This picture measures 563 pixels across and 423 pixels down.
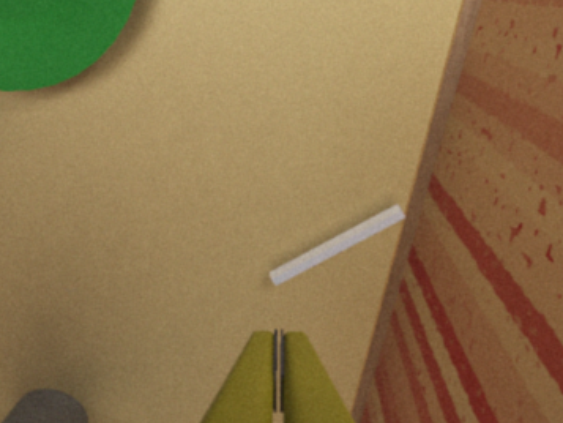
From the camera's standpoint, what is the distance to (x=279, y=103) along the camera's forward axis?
26.3cm

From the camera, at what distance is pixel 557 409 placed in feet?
1.790

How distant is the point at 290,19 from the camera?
246 millimetres

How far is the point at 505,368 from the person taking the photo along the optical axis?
0.659m

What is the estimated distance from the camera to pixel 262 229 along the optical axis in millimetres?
293

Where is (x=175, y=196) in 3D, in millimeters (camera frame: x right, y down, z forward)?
(-58, -8, 284)

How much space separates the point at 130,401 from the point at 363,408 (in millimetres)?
1054

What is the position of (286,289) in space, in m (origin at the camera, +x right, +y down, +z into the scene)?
(0.003, 0.047, 0.309)

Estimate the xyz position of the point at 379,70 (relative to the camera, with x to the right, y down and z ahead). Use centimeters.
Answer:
(4.8, -7.0, 25.6)

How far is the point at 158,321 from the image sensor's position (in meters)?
0.319

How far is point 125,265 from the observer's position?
0.303m

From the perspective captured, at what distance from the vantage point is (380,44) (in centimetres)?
25.1

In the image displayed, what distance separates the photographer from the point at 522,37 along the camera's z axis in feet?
2.404
